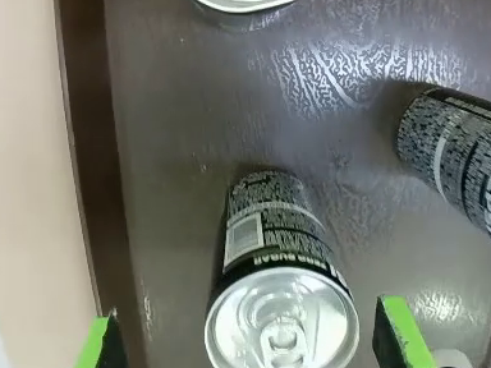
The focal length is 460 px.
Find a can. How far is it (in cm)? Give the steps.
Position in the image: (280, 318)
Edges: (217, 273), (351, 297)
Size in the image = √((351 - 217)² + (297 - 273)²) = 136 px
Actual size ≈ 4.5 cm
Depth = focal length × actual size / size in the image = 460 × 4.5 / 136 = 15.2 cm
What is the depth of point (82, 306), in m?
0.288
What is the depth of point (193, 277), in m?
0.275
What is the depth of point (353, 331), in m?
0.143
